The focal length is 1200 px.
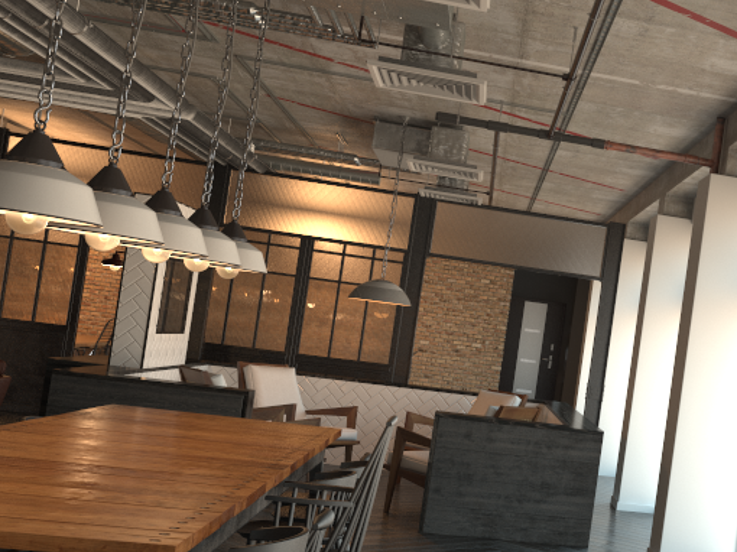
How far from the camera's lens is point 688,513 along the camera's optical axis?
25.4 ft

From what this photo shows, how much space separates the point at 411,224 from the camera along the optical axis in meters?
12.8

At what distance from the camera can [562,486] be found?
8.42 m

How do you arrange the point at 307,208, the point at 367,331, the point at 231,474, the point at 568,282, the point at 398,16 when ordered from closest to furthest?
the point at 231,474 → the point at 398,16 → the point at 307,208 → the point at 367,331 → the point at 568,282

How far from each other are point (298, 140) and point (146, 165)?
140 centimetres

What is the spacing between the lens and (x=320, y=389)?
39.5ft

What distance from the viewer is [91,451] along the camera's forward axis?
4.95 meters

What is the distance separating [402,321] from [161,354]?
9.97 ft

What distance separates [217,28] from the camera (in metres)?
8.38

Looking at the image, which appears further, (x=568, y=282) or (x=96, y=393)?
(x=568, y=282)

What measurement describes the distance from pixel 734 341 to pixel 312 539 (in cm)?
435

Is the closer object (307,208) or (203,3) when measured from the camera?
(203,3)

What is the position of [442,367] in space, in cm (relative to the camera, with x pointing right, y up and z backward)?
(103, -129, -1747)

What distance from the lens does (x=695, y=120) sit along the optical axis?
8329mm

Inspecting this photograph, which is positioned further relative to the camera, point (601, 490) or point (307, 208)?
point (307, 208)

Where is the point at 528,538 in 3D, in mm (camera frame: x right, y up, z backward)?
(1070, -1823, -8419)

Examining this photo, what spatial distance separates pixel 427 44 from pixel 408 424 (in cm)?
508

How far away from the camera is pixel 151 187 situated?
13028mm

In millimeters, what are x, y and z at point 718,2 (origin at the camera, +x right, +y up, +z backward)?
(1591, 1305, -5532)

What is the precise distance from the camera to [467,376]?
57.2ft

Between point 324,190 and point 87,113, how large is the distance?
8.26ft

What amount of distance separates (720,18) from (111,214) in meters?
3.09

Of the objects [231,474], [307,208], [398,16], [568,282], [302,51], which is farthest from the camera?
[568,282]
